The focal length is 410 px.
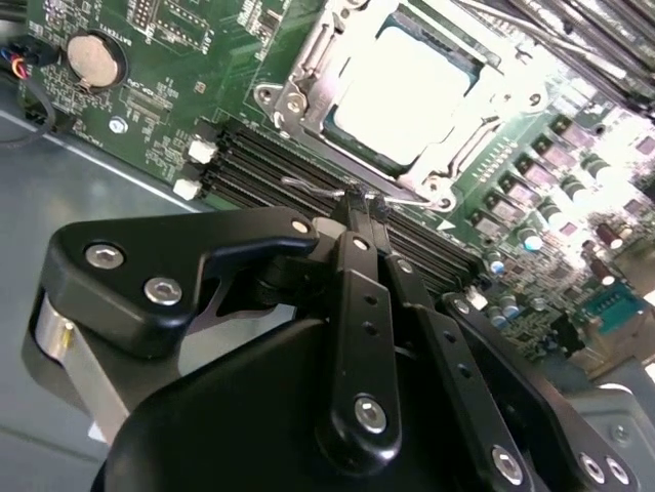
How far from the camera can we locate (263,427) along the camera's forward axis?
6.1cm

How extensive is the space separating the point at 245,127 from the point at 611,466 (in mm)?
163

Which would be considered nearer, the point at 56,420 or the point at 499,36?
the point at 56,420

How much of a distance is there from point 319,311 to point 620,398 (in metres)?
0.171

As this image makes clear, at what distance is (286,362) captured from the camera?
7.4 centimetres

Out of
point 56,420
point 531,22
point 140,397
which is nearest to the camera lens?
point 140,397

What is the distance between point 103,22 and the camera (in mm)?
158

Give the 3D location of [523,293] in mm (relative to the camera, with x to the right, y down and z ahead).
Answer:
(105, 26, 217)

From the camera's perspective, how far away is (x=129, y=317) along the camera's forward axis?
0.066 m

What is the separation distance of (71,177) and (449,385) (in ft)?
0.559

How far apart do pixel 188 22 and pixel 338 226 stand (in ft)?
0.330

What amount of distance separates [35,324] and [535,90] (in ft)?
0.583

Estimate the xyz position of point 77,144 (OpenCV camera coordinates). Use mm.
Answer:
(-114, -47, 184)

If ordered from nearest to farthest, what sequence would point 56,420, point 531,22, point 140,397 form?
point 140,397, point 56,420, point 531,22

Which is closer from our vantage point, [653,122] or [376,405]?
[376,405]

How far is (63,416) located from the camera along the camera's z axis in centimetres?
10.7

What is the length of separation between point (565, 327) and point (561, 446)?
161mm

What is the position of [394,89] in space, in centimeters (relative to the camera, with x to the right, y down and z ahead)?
(2.6, -6.0, 15.6)

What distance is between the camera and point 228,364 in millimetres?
69

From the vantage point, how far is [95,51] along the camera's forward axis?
0.158 m

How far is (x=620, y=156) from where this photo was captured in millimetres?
172

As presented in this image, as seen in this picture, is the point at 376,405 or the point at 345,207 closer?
the point at 376,405

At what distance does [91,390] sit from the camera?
0.224 feet
